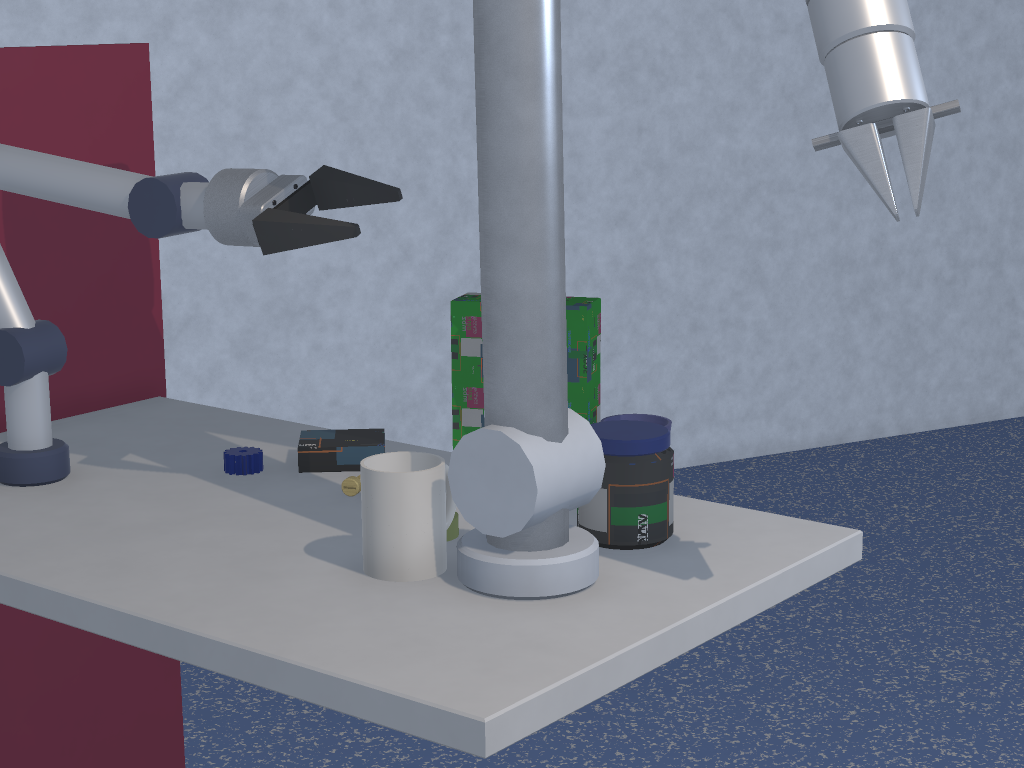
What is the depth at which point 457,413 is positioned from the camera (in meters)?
1.760

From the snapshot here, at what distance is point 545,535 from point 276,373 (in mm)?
3212

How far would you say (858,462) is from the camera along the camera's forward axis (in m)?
5.335

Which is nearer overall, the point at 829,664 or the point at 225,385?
the point at 829,664

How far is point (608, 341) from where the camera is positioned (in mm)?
5090

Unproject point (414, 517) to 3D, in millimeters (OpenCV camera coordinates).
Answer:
(-83, 113, 1514)

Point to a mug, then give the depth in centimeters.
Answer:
(405, 515), 151.2 centimeters

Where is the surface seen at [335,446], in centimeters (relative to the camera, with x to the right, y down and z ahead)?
(-18.5, 6.5, 187.5)

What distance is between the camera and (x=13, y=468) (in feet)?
5.993

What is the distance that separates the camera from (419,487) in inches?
59.46

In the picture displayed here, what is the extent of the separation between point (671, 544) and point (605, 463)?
102mm

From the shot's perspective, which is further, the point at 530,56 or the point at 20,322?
the point at 20,322

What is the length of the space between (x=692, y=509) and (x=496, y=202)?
1.444 ft

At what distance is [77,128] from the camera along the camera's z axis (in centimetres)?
209.7

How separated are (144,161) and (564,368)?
2.936 feet

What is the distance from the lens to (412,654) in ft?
4.447

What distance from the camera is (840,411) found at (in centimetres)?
553.3

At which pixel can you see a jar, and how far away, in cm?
[632,487], 158.9 cm

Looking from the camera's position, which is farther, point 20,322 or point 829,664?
point 829,664
